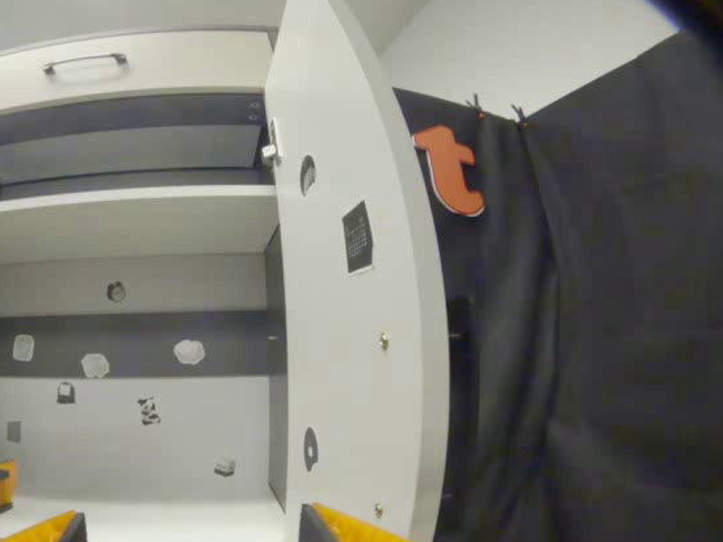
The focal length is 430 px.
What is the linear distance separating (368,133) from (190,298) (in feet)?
1.727

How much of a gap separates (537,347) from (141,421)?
3.062 feet

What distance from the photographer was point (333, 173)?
293mm

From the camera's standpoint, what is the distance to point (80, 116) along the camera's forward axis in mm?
456

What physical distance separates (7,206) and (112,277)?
0.270 m

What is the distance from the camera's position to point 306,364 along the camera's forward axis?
0.357 m

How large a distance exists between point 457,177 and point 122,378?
932 mm

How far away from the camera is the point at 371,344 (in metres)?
0.234

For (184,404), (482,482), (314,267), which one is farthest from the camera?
(482,482)

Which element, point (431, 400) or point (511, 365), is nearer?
point (431, 400)

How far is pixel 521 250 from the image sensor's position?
1.074 metres

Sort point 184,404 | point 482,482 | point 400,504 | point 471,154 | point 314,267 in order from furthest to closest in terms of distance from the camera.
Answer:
point 471,154 > point 482,482 > point 184,404 > point 314,267 > point 400,504

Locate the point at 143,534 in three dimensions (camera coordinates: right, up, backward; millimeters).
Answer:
(-231, -359, -359)

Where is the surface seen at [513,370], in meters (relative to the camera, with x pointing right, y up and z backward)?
(0.394, -0.246, -0.979)

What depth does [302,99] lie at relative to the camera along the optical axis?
0.351m

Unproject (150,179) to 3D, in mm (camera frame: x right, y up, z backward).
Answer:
(-366, 204, -686)

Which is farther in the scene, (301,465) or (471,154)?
(471,154)

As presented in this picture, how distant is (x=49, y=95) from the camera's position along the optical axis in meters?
0.406

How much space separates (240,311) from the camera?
67.6cm

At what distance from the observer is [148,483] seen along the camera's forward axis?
1.781ft

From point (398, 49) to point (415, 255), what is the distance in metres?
2.379

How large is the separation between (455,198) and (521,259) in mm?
241
